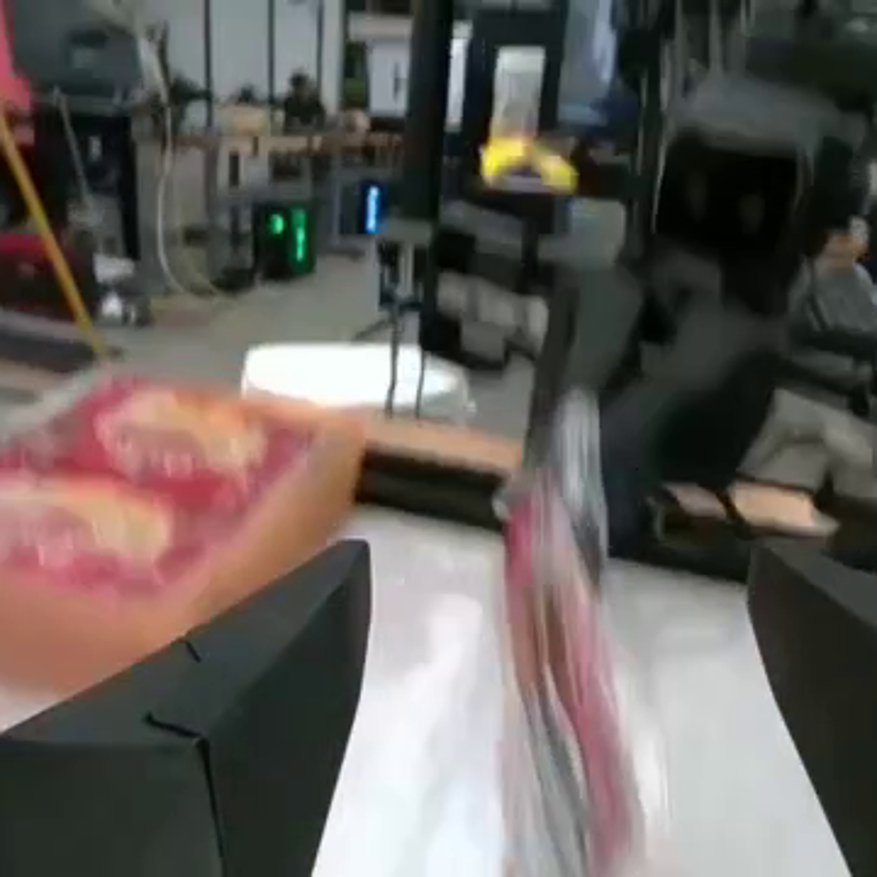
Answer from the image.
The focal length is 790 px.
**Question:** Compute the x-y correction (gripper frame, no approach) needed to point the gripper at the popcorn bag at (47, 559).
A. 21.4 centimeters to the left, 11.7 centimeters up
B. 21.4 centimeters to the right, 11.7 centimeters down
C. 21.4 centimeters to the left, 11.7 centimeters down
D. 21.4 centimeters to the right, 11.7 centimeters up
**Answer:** C. 21.4 centimeters to the left, 11.7 centimeters down

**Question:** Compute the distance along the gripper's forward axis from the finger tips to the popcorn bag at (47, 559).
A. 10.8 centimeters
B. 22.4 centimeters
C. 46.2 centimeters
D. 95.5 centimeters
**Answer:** B. 22.4 centimeters

